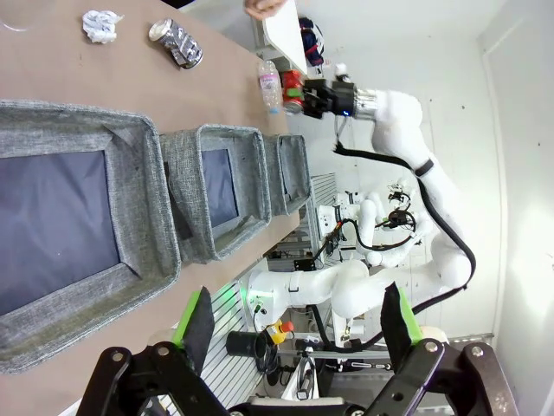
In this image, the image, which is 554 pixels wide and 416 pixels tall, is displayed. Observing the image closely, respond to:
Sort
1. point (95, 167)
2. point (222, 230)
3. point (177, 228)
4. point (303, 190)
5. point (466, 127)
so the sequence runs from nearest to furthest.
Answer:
point (95, 167) → point (177, 228) → point (222, 230) → point (303, 190) → point (466, 127)

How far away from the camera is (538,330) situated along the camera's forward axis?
2.246 metres

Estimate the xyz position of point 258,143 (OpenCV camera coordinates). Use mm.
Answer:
(-50, -157, 701)

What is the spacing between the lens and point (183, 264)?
1.740 ft

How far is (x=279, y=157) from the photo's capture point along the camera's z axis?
0.787 meters

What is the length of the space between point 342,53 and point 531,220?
110.97 inches

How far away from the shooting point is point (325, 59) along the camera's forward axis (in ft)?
11.276

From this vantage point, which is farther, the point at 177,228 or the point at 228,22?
the point at 228,22

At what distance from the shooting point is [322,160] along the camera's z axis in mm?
3719

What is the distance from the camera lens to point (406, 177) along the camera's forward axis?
135.61 inches

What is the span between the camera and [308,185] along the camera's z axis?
1097 millimetres

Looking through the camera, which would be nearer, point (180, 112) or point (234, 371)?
point (180, 112)

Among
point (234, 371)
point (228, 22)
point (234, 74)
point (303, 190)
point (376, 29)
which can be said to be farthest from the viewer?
point (376, 29)

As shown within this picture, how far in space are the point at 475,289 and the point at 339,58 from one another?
3317mm

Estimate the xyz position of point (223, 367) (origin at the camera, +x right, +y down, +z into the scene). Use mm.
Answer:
(-170, 464, 854)

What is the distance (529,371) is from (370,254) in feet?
8.705

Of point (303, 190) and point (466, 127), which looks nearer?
point (303, 190)

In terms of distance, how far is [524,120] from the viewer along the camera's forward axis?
2337 mm

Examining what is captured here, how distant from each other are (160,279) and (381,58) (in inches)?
143.44

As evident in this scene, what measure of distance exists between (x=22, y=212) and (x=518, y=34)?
3443 mm

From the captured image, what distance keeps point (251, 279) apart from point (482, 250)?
3.407m

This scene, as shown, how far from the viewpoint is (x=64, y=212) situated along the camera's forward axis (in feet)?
1.020

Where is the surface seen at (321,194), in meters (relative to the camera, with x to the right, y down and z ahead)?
(0.303, -0.134, 2.310)
